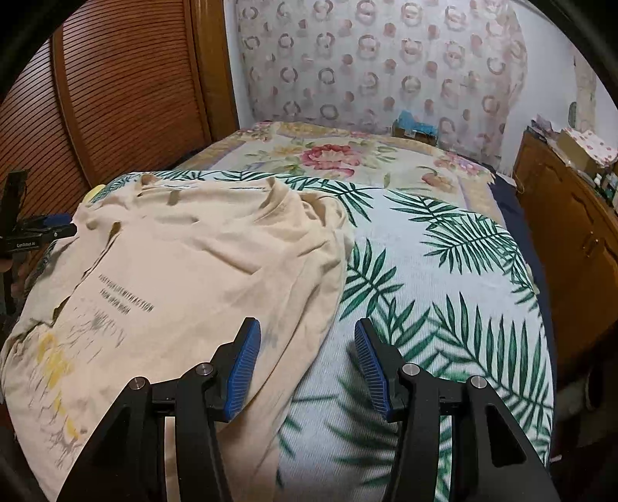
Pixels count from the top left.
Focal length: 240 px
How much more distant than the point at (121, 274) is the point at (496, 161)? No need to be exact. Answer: 1115 millimetres.
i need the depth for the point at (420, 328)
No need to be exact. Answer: 142 millimetres.
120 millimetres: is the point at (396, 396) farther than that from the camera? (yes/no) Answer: No.
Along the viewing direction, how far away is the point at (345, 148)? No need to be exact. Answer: 990 millimetres.
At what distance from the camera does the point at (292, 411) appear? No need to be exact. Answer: 114 millimetres.
